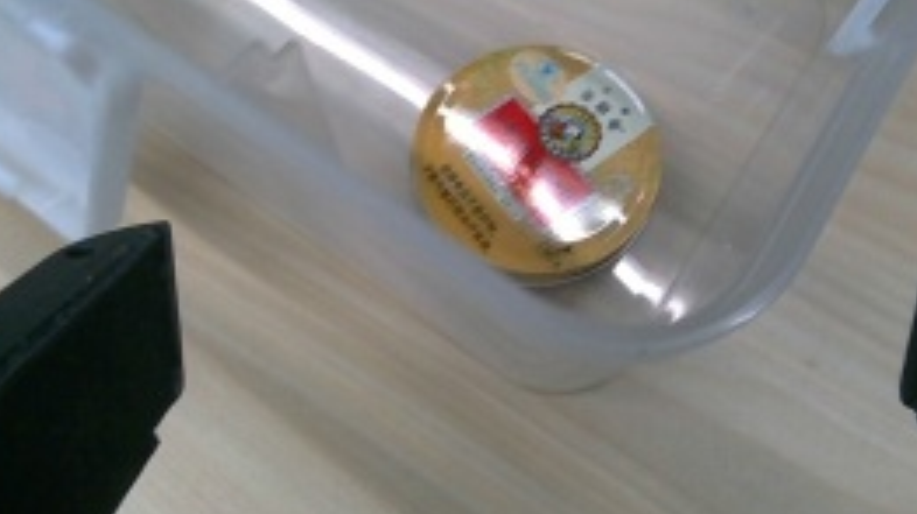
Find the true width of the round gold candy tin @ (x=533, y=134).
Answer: Around 2.7 in, I'd say.
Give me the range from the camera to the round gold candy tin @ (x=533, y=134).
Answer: Estimated at 8.5 in.
